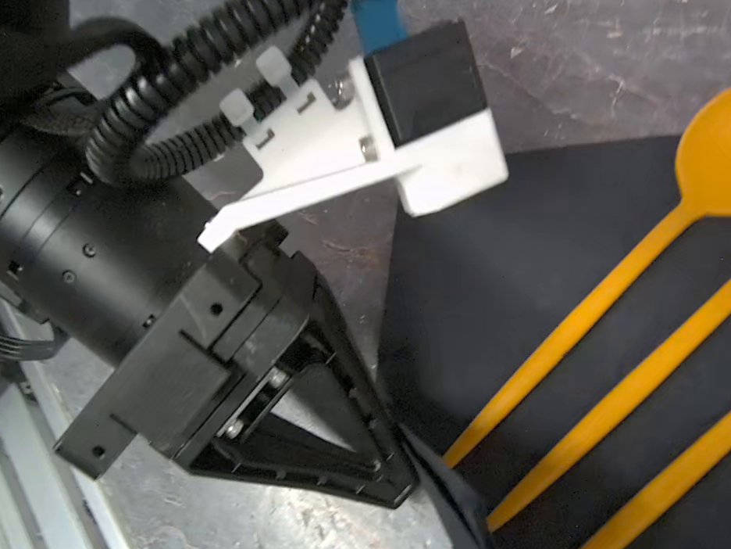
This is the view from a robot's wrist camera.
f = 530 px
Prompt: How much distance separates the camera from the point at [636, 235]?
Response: The point at [636, 235] sits 7.8 inches from the camera.

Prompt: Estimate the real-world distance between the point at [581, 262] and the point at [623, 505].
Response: distance from the point at [581, 262] to the point at [623, 505] is roughly 3.3 inches

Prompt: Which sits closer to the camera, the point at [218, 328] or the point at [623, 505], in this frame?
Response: Of the point at [218, 328] and the point at [623, 505], nearest the camera position is the point at [218, 328].

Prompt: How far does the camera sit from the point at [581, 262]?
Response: In camera coordinates, the point at [581, 262] has a depth of 7.9 inches.

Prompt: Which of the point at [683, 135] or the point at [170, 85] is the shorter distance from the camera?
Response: Between the point at [683, 135] and the point at [170, 85], the one more in the foreground is the point at [170, 85].

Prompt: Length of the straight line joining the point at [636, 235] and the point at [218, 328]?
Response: Taking depth into account, the point at [636, 235] and the point at [218, 328] are 6.2 inches apart.

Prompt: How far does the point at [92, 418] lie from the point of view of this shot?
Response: The estimated depth of the point at [92, 418] from the camera is 5.0 inches.

